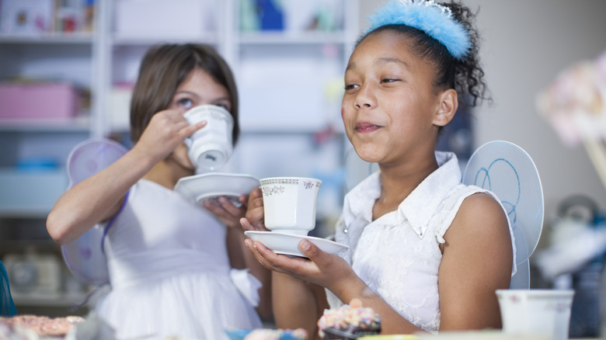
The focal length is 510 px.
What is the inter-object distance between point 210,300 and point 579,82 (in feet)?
8.94

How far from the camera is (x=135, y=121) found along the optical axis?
57.4 inches

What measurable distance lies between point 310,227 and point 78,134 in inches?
104

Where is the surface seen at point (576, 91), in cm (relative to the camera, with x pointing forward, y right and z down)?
(310, 167, -48)

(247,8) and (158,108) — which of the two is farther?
(247,8)

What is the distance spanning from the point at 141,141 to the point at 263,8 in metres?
2.06

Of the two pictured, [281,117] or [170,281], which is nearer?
[170,281]

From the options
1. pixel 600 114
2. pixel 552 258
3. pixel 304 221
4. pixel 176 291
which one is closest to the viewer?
pixel 304 221

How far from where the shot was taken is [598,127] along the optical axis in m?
3.11

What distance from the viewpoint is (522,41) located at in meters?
3.05

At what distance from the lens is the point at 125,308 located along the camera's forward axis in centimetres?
124

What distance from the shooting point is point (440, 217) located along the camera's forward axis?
3.06ft

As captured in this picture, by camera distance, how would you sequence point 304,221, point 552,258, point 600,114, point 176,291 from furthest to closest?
point 600,114 > point 552,258 > point 176,291 > point 304,221

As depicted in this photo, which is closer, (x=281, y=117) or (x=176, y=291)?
(x=176, y=291)

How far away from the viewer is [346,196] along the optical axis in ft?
3.95

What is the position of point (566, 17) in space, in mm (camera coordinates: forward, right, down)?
(3051, 1586, -918)

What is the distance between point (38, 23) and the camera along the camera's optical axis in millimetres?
2934

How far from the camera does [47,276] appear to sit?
2695mm

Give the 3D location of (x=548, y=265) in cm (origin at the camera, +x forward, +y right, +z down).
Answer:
(255, 124, 48)

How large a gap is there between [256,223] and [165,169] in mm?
460

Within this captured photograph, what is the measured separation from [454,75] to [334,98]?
1807mm

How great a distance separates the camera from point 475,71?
129 centimetres

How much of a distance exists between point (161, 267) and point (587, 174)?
2.62 m
